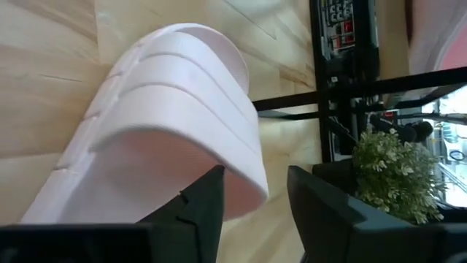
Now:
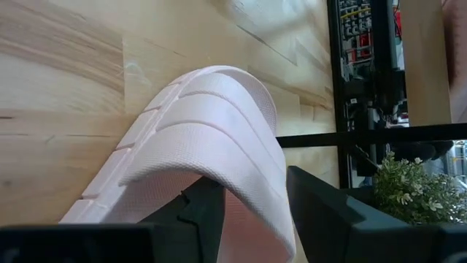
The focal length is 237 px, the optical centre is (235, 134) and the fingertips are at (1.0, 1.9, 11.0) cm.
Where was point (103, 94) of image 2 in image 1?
[77, 40]
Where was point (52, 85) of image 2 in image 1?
[23, 24]
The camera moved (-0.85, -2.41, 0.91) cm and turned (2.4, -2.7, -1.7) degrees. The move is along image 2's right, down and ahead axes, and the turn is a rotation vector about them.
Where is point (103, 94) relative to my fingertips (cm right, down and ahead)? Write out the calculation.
In image 1: (77, 40)
Lens distortion: small
Without the rotation = (77, 40) rotated by (-2.4, 2.7, 1.7) degrees = (97, 50)
Disparity in y = 50 - 94 = -44 px
Pixels from centre = 50 - 134 = -84 px
Depth = (focal length * move down - pixels from centre * move ahead) / disparity = (237 * (-2.41) - (-84) * 0.91) / (-44) = (-571.17 - (-76.44)) / (-44) = -494.73 / (-44) = 11.2 cm
Right of the camera = (x - centre x) * depth / focal length = (103 - 235) * 11.2 / 237 = -6.2 cm
Down from the camera = (y - centre y) * depth / focal length = (94 - 134) * 11.2 / 237 = -1.9 cm
From the fingertips = (right, down, depth) - fingertips = (-6.2, -1.9, 11.2) - (1.0, 1.9, 11.0) = (-7.2, -3.8, 0.2) cm
Between the fingers? no
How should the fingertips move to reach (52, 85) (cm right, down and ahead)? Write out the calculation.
In image 1: (23, 24)
Lens distortion: small
Without the rotation = (23, 24) rotated by (-2.4, 2.7, 1.7) degrees = (49, 34)
Disparity in y = 34 - 85 = -51 px
Pixels from centre = 34 - 134 = -100 px
Depth = (focal length * move down - pixels from centre * move ahead) / disparity = (237 * (-2.41) - (-100) * 0.91) / (-51) = (-571.17 - (-91)) / (-51) = -480.17 / (-51) = 9.4 cm
Right of the camera = (x - centre x) * depth / focal length = (52 - 235) * 9.4 / 237 = -7.3 cm
Down from the camera = (y - centre y) * depth / focal length = (85 - 134) * 9.4 / 237 = -1.9 cm
From the fingertips = (right, down, depth) - fingertips = (-7.3, -1.9, 9.4) - (1.0, 1.9, 11.0) = (-8.3, -3.8, -1.6) cm
Between the fingers? no
